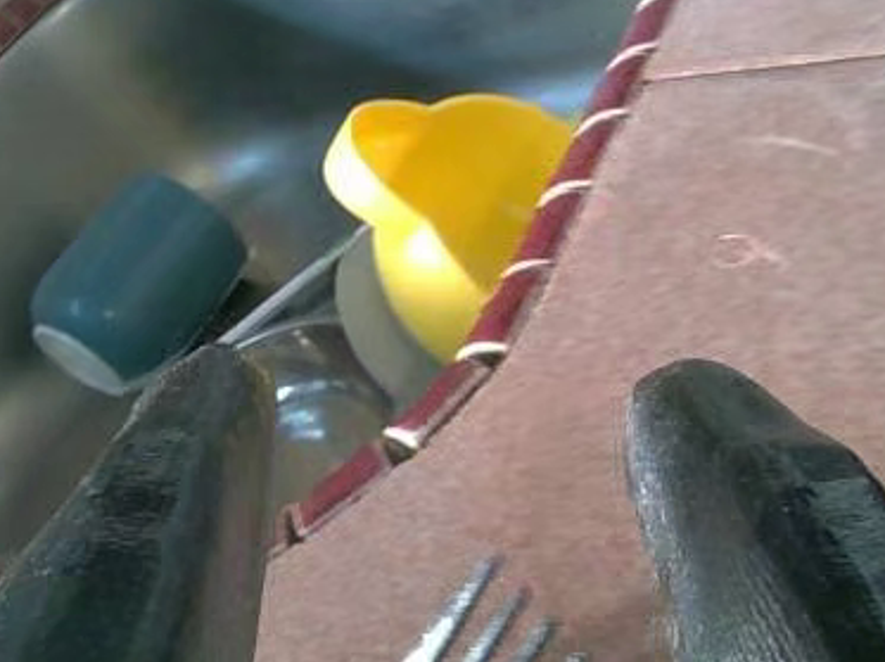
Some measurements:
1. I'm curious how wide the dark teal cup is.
7.5 centimeters.
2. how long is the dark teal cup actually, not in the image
10.6 centimeters.
